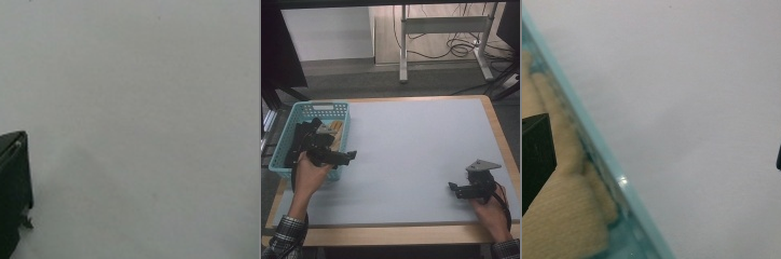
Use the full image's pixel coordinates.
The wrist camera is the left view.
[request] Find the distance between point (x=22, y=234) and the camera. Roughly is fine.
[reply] about 98 mm
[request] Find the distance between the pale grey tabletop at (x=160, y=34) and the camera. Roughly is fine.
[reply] about 132 mm
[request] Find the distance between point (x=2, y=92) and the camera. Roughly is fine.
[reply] about 121 mm
